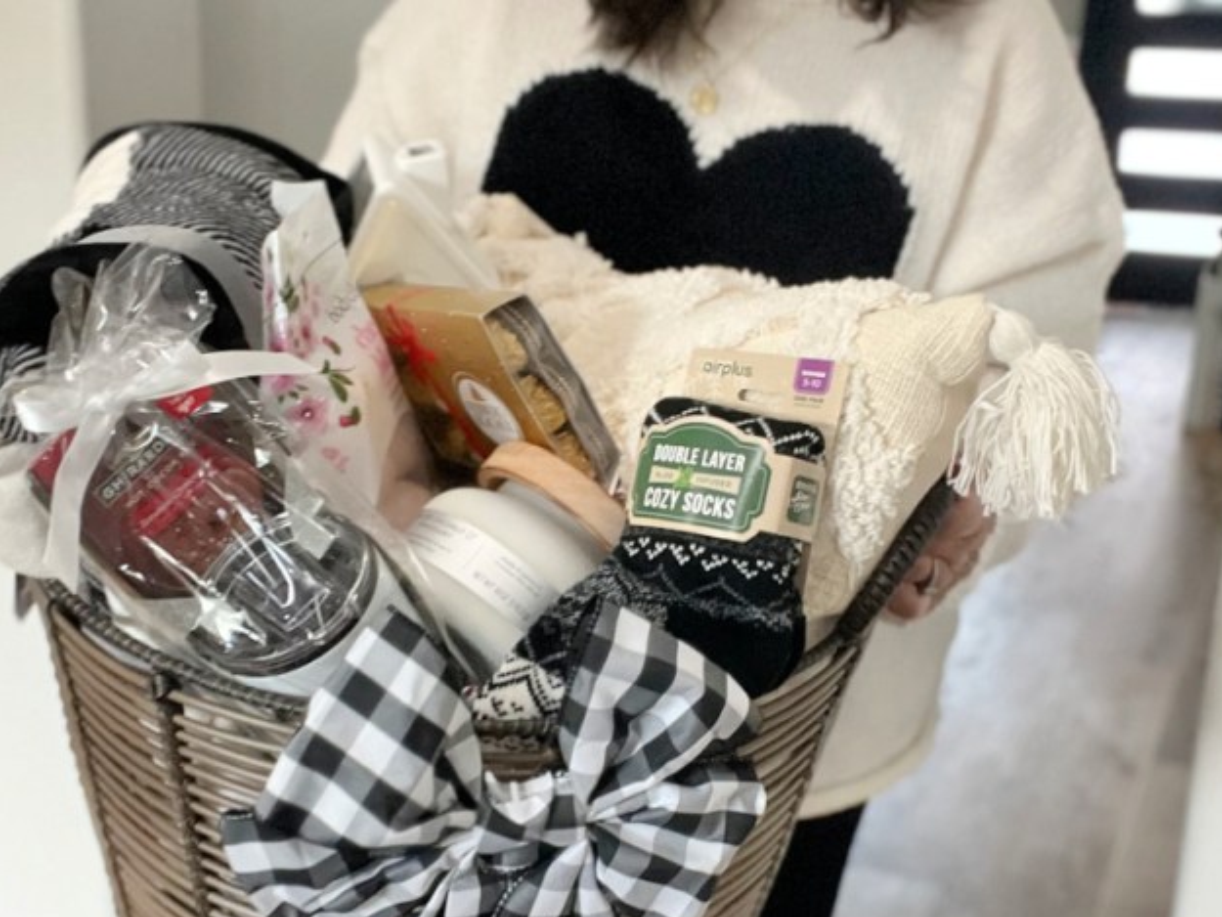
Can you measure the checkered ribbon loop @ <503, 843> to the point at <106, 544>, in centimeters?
25.2 centimeters.
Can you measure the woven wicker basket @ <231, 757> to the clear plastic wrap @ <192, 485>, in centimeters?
13.9 centimeters.
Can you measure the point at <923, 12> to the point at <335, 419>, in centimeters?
62.6 centimeters.
